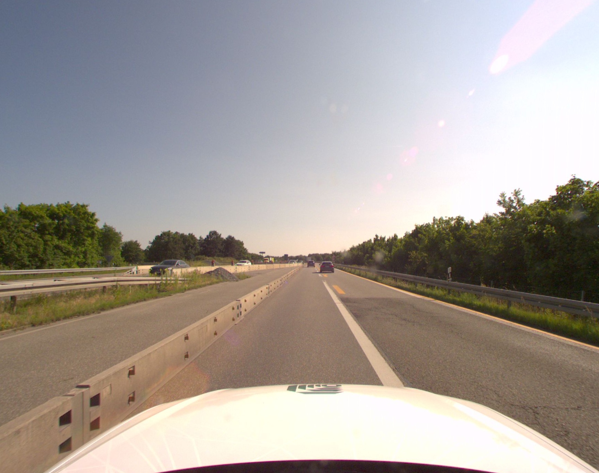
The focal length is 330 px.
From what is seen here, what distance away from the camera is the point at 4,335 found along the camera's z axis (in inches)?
271

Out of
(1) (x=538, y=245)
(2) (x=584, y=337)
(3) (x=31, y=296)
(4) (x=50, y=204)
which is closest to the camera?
(2) (x=584, y=337)

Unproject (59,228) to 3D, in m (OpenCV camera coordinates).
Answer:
(-28.88, -0.79, 41.46)

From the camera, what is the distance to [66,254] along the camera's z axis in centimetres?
4357

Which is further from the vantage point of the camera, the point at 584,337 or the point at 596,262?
the point at 596,262

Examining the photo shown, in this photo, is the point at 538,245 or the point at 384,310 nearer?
the point at 384,310

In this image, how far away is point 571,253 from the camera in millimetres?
12947

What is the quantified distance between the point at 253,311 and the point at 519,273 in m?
14.7

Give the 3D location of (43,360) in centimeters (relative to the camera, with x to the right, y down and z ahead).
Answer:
(-393, 189, 515)

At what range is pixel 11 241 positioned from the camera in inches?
1358

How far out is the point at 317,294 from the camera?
14.9m

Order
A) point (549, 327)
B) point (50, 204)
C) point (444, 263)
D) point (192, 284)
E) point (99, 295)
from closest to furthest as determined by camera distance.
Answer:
point (549, 327) → point (99, 295) → point (192, 284) → point (444, 263) → point (50, 204)

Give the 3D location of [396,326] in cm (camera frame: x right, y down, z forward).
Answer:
(224, 204, 743)

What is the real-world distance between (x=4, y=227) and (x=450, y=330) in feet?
143

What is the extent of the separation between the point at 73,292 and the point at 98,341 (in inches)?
258

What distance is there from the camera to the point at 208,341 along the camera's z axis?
19.5 ft

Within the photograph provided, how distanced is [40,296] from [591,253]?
735 inches

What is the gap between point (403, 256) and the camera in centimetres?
3609

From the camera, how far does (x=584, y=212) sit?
1306cm

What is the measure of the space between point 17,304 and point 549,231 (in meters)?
18.9

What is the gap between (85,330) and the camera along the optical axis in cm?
737

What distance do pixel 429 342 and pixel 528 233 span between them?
13.9m
